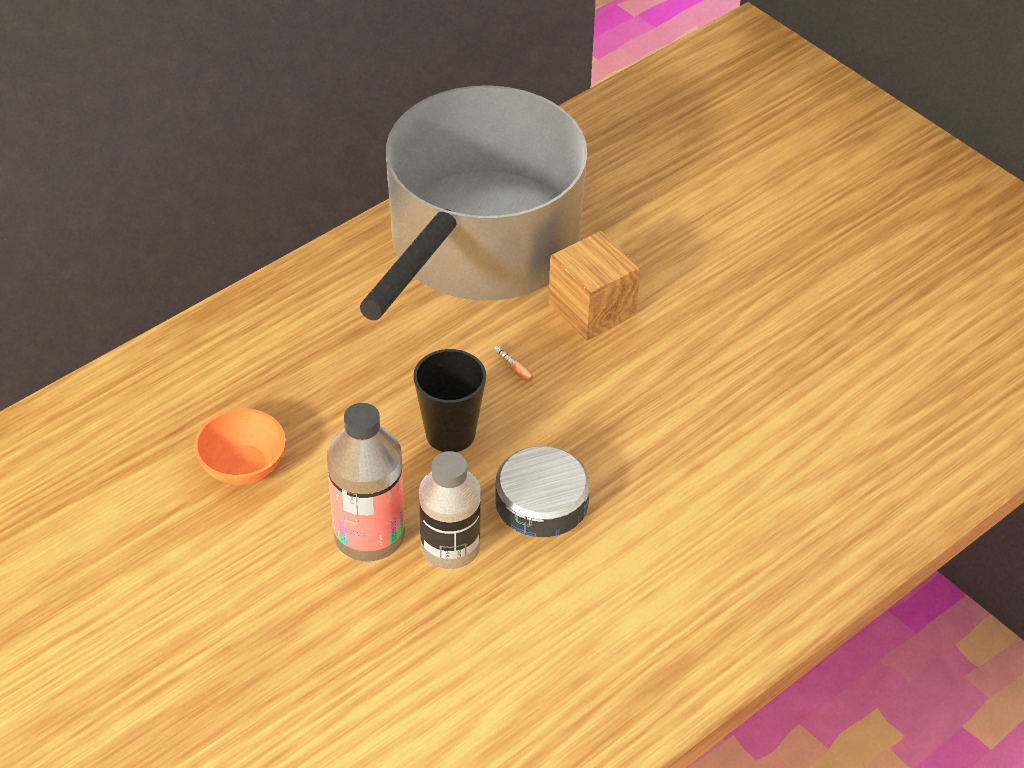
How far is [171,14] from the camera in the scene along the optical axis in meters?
2.05

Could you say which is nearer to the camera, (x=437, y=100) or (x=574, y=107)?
(x=437, y=100)

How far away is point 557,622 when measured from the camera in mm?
1666

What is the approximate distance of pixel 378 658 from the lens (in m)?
1.64

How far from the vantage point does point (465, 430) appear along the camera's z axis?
1770 mm

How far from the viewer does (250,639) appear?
1.65m

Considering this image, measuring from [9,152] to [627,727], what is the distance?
91.5 cm

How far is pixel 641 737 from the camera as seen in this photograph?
158.9 centimetres

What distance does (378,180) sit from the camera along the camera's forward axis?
245.4 centimetres

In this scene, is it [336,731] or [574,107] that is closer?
[336,731]

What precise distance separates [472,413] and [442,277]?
212 millimetres

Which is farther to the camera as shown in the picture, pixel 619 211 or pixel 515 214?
pixel 619 211

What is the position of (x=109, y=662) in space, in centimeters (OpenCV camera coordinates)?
(-34.1, 23.6, 163.1)

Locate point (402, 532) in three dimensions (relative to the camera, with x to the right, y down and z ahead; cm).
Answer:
(-9.7, 13.2, 171.3)

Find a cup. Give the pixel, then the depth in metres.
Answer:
(450, 397), 1.806 metres

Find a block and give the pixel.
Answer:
(593,285)

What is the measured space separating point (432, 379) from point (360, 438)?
0.19m

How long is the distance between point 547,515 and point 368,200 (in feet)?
2.84

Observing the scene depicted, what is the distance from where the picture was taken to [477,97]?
1.98 m
